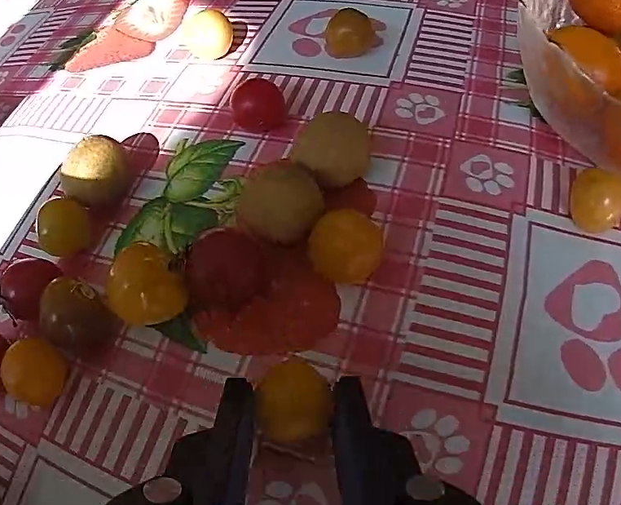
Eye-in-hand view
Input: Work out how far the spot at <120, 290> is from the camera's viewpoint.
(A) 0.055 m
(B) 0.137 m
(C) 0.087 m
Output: B
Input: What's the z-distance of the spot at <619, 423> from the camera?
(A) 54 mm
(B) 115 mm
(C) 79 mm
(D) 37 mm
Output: B
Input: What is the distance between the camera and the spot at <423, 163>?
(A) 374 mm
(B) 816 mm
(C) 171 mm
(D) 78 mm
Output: C
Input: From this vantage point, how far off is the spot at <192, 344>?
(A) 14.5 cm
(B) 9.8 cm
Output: A
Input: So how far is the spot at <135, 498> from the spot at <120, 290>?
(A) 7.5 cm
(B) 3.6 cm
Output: A
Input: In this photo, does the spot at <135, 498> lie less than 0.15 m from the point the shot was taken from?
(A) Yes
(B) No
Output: A
